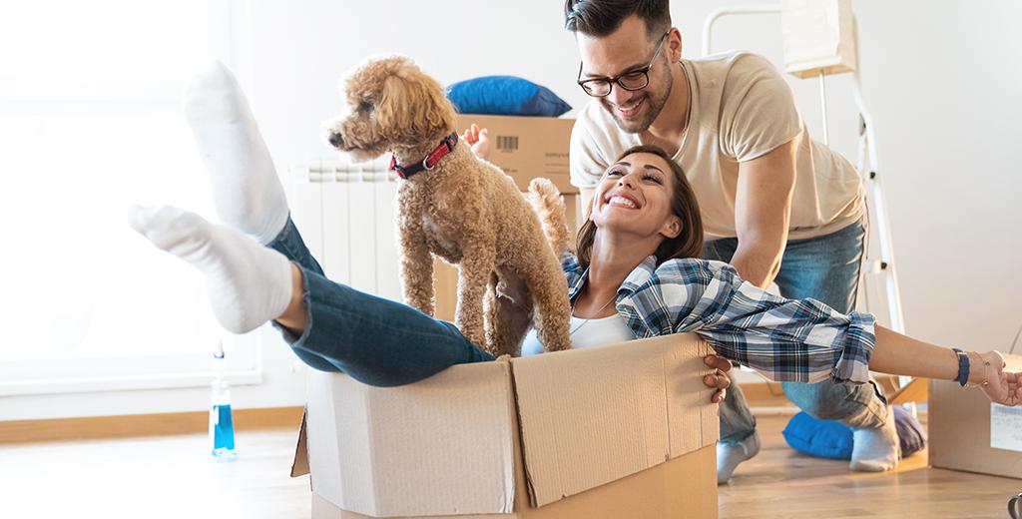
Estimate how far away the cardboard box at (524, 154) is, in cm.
248.8
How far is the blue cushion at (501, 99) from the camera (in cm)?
249.2
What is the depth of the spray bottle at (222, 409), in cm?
269.9
